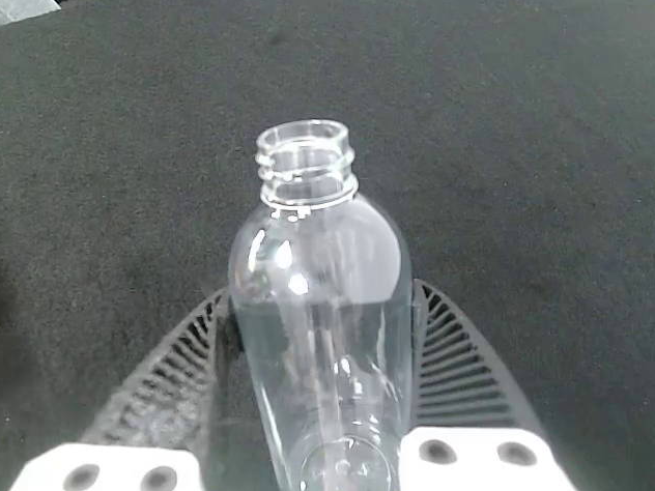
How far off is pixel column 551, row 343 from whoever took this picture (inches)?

9.2 in

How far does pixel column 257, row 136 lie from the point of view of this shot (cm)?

30.0 cm

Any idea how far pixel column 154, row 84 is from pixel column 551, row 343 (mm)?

295 mm

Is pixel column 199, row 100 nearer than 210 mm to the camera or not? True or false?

false

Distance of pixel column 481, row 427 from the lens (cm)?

8.6 cm

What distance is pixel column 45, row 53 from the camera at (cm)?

34.7 cm

